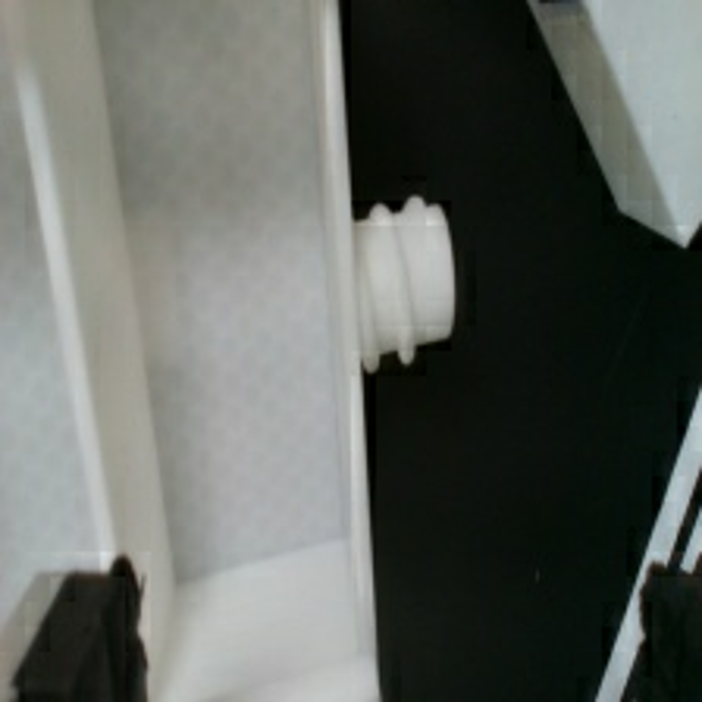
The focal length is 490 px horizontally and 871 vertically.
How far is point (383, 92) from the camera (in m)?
0.15
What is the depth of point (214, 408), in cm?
15.9
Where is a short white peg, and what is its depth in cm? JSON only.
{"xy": [402, 289], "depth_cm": 12.3}
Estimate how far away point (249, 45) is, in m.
0.14
